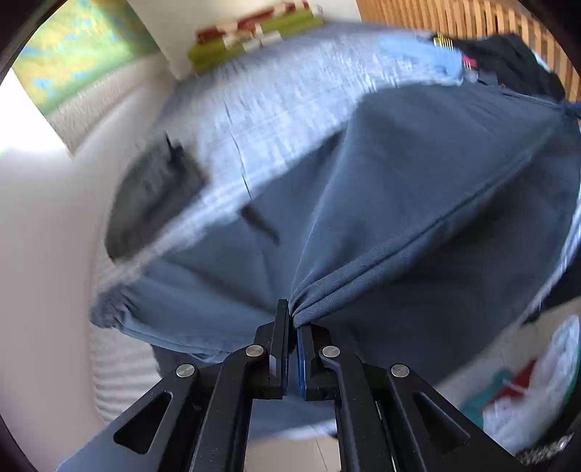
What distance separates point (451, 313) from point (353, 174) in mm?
138

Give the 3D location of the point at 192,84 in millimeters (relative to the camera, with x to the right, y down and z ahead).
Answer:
(-489, -795, 815)

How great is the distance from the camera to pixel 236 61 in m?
0.764

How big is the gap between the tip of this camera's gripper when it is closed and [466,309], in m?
0.142

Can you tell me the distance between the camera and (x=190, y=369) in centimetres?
6.4

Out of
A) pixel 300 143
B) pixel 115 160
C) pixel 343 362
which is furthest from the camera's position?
pixel 115 160

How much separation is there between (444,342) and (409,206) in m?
0.108

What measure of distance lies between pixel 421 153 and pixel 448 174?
0.106ft

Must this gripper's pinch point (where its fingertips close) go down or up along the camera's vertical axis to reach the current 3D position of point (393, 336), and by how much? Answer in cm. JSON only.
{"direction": "down", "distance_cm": 3.4}

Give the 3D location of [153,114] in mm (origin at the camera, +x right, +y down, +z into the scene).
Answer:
(-641, -604, 761)

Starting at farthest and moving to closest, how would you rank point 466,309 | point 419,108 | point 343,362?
point 419,108 → point 466,309 → point 343,362

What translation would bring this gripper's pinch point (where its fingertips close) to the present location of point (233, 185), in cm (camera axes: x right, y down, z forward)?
(-7.2, -11.0, 14.0)

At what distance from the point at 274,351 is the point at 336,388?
2.8cm

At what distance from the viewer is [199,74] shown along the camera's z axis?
35.79 inches

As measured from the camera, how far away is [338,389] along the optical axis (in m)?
0.060

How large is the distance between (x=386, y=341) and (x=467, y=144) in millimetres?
187

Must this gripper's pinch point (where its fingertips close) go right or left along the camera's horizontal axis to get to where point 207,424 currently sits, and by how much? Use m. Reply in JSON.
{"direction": "left", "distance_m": 0.021}

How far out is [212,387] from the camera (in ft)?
0.201

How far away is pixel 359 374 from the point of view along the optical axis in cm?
6.0

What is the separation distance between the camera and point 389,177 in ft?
0.504

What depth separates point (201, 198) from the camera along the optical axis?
11.09 inches

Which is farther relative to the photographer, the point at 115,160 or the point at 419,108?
the point at 115,160

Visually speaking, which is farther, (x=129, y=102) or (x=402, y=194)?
(x=129, y=102)

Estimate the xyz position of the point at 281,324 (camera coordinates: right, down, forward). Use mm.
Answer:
(-4, 36, 96)

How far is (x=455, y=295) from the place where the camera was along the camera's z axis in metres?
0.141

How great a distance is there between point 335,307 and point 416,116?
20.8 centimetres

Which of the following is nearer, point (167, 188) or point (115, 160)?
point (167, 188)
